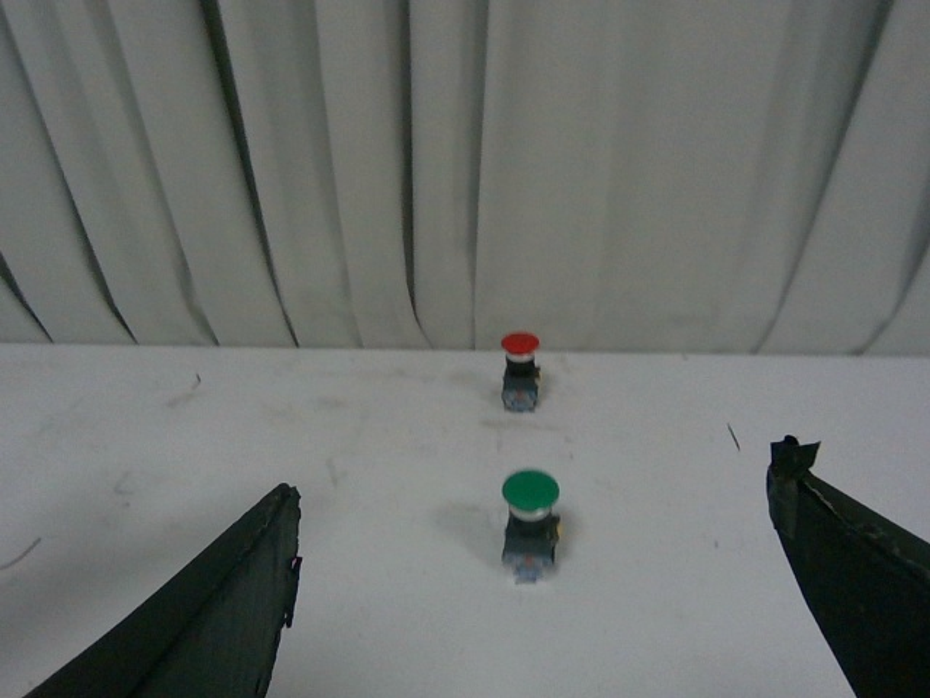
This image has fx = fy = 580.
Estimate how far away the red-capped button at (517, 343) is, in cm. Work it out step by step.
Physical size: about 3.6 cm
Edges: (502, 343), (538, 343)
Size in the image = 538 - 502 = 36 px
Depth = focal length * physical size / size in the image = 580 * 3.6 / 36 = 58.0 cm
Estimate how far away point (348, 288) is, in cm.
67.3
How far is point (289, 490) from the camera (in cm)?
10.1
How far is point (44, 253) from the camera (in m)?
0.696
